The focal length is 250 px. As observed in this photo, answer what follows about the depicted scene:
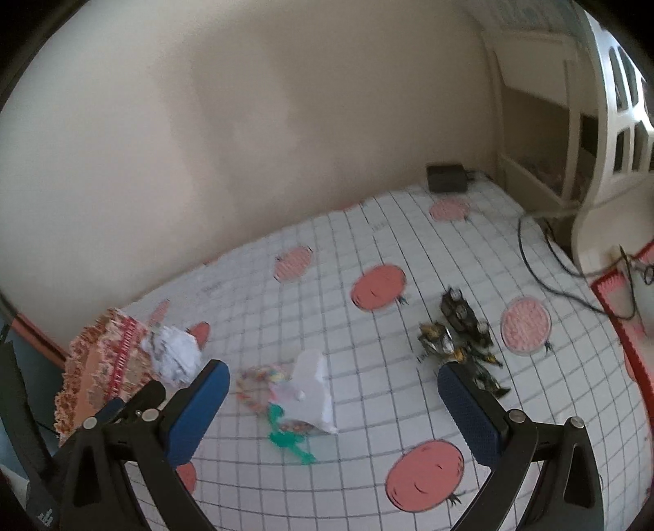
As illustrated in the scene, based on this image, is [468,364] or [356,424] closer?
[468,364]

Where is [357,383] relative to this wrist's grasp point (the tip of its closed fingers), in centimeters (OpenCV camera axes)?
(2.6, 6.0, 11.0)

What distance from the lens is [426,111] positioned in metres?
0.36

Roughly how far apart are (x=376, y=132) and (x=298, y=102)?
15.2 centimetres

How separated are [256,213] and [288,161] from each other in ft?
0.43

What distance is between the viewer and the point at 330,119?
0.37 m

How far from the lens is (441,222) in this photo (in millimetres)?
341

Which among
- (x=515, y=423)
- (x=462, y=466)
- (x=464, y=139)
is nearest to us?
(x=515, y=423)

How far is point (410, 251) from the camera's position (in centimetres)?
32.5

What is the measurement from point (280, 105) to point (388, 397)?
1.489 feet

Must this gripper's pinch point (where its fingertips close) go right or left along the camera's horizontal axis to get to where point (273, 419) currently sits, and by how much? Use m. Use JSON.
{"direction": "left", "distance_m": 0.057}

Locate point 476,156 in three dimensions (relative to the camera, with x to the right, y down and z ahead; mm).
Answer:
(318, -285, 429)

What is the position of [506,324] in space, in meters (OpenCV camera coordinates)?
(0.184, 0.039, 0.217)

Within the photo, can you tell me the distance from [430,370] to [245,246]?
400mm

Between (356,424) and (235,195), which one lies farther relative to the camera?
(235,195)

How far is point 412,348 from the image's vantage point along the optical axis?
243 millimetres

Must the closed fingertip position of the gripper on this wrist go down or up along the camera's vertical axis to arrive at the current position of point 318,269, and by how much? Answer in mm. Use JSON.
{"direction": "up", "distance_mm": 62}

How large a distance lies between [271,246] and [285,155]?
173 mm

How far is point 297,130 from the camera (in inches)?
15.05

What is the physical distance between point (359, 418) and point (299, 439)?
64 mm

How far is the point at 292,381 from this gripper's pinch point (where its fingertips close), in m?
0.13

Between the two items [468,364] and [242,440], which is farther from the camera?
[242,440]

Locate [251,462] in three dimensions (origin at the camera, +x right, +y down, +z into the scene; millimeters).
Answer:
(-83, 187, 211)

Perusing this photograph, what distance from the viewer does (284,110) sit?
35.1cm

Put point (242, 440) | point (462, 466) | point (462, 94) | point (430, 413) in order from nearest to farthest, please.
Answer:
point (462, 466), point (430, 413), point (242, 440), point (462, 94)

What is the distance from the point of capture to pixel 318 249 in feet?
1.29

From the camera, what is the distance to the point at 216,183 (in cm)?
43.0
